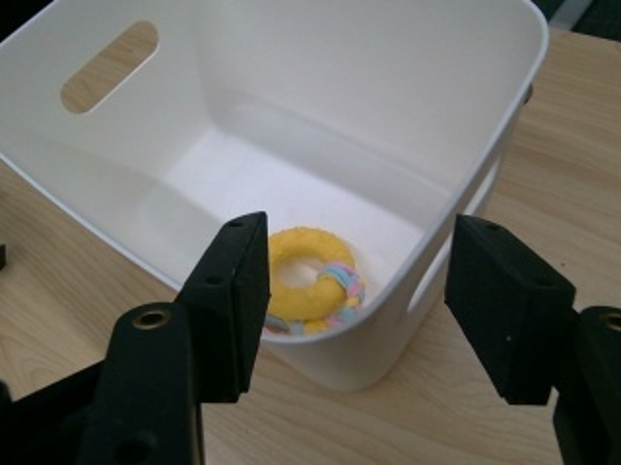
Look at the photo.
1. Which of the surface at 458,293 and the surface at 387,438 is at the greater distance from the camera?
surface at 387,438
2. Verify: the surface at 241,349 has smaller depth from the camera than the bin at 352,88. Return a boolean.
true
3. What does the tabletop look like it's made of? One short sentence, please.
It looks like light wood or a wood-grain laminate.
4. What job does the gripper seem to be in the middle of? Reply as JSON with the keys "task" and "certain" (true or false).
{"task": "putting an object into a container or taking it out", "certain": false}
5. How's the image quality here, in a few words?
Slightly soft and grainy, dimly lit
